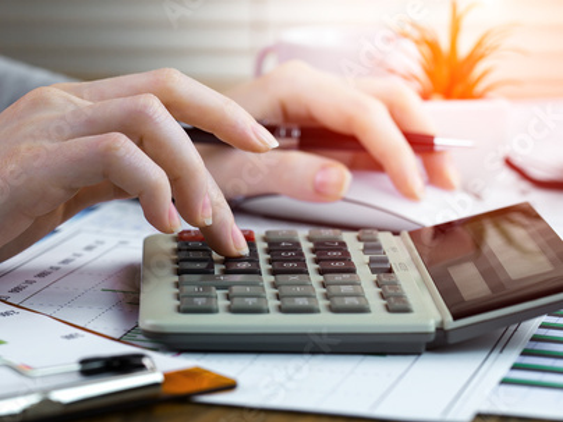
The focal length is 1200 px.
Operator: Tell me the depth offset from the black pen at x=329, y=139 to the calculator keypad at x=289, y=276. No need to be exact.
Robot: -5 in
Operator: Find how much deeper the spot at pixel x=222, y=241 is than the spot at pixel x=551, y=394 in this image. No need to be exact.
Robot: 3 in
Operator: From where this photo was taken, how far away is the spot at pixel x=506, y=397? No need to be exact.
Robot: 14 in
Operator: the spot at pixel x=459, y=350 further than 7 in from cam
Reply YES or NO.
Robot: YES
